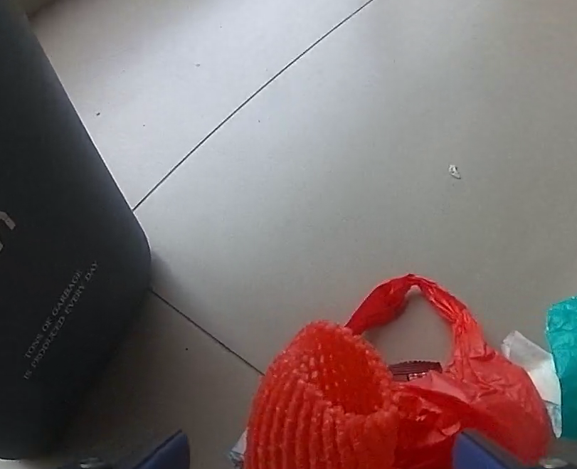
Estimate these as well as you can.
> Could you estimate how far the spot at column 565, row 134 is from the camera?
About 38.5 centimetres.
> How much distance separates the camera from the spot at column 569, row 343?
About 22.4 centimetres.
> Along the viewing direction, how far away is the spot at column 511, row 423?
About 20.7 centimetres.
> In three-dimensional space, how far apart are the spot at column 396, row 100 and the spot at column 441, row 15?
About 15.2 centimetres.
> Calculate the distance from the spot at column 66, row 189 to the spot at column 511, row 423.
About 25.0 centimetres.
